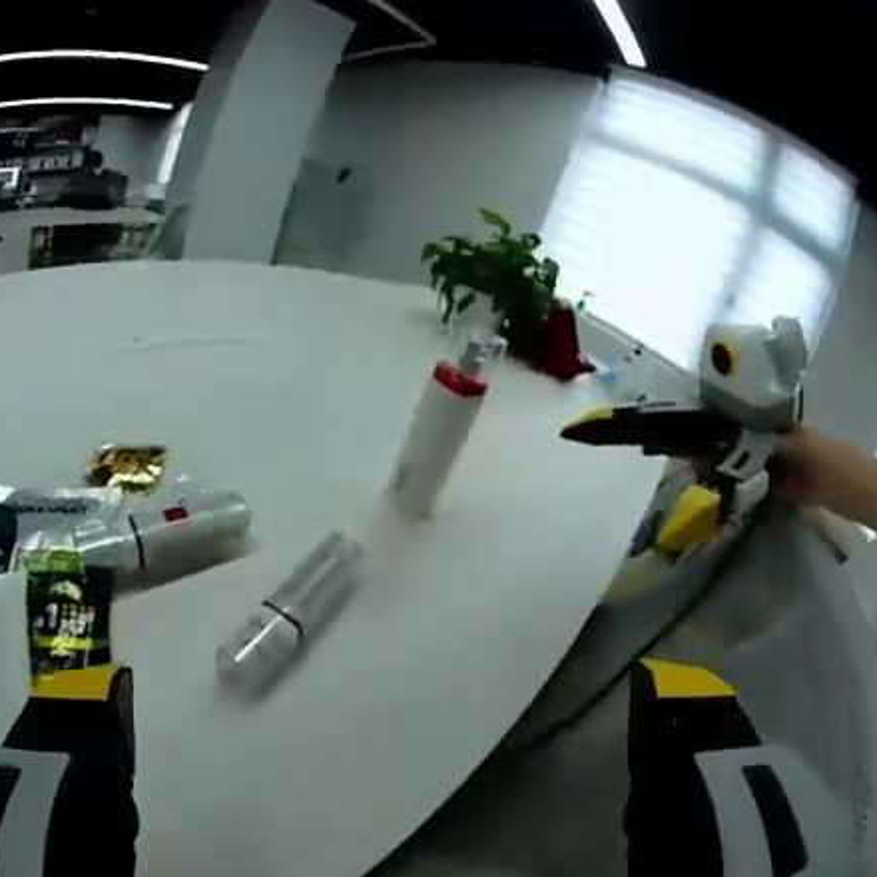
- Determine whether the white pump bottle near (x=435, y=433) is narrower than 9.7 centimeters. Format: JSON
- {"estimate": true}
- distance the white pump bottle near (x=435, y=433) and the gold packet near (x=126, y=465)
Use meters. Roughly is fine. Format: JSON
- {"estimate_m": 0.26}
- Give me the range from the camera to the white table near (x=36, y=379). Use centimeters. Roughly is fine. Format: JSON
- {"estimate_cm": 35}
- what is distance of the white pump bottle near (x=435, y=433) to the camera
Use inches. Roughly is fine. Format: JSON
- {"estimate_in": 13}
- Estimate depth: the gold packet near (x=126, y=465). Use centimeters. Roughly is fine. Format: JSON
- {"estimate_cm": 31}
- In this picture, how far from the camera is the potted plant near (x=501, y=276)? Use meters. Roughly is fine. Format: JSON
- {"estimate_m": 0.91}
